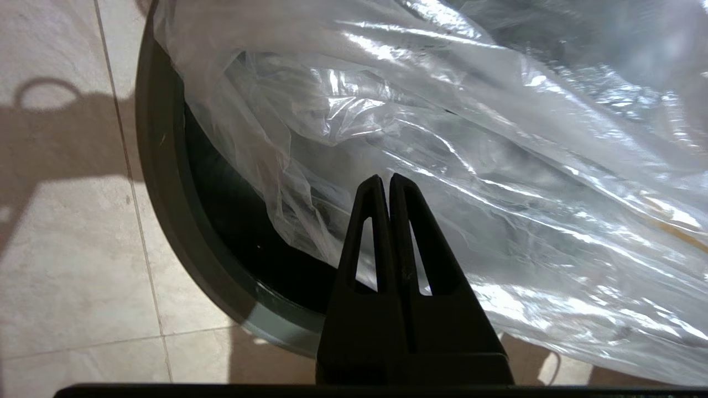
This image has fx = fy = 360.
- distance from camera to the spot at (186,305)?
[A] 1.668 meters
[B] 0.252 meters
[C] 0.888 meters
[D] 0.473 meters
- D
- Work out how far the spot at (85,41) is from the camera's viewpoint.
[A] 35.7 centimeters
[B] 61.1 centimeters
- A
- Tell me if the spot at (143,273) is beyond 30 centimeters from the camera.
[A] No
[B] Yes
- B
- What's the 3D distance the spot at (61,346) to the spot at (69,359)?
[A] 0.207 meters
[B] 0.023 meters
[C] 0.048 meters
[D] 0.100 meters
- B
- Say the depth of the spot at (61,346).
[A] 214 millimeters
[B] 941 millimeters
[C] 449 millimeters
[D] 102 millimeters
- C
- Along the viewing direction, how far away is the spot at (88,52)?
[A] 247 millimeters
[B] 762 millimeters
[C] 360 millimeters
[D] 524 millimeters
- C
